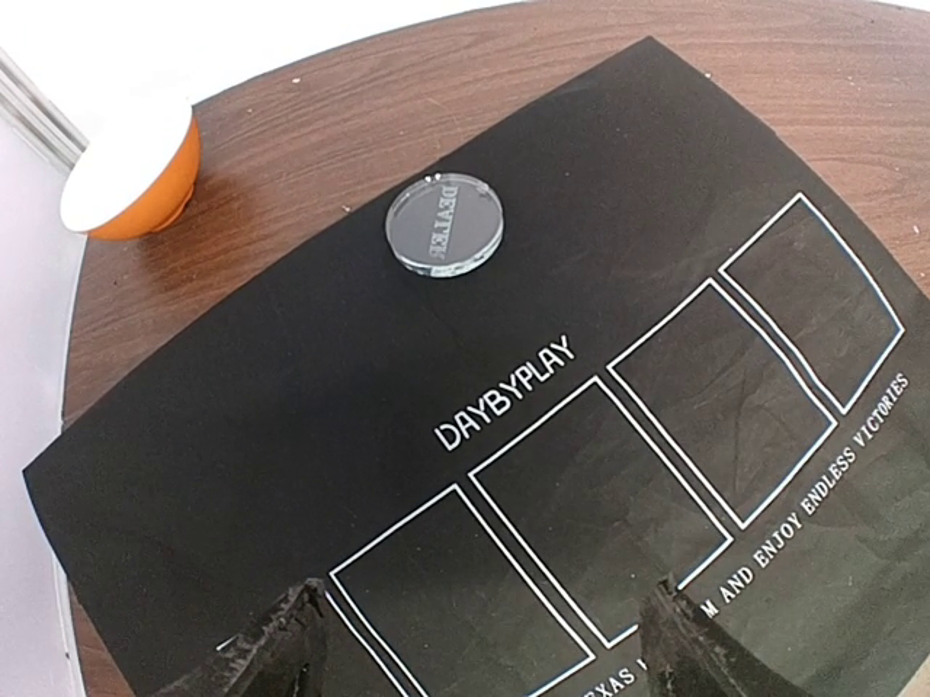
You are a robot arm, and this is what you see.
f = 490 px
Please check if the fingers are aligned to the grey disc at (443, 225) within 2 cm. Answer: no
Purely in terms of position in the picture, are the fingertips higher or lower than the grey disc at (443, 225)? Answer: The fingertips are lower in the picture.
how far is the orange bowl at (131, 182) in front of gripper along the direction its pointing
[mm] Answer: The forward offset of the orange bowl at (131, 182) from the gripper's fingertips along the gripper's axis is 193 mm.
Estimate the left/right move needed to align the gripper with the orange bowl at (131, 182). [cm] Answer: Seen from the wrist camera, the orange bowl at (131, 182) is offset from the fingertips by 21.8 cm to the left.
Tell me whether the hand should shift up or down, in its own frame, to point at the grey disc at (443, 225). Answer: In the gripper frame, pointing straight at the grey disc at (443, 225) requires the gripper to move up.
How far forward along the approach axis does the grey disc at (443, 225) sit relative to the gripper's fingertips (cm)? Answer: Moving straight along its axis, the tool tip reaches the level of the grey disc at (443, 225) after 18.2 cm.
